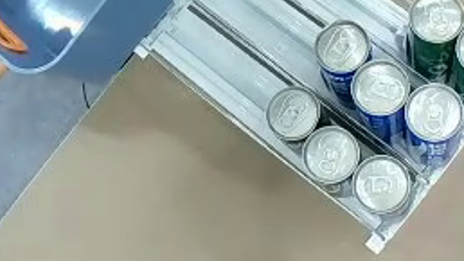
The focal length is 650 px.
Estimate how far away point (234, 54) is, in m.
0.75
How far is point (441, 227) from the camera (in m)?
0.65
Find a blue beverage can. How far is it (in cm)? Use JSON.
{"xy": [380, 83], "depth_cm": 56.1}
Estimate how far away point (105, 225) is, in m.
0.74
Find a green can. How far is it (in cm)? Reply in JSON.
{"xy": [436, 11], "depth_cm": 56.8}
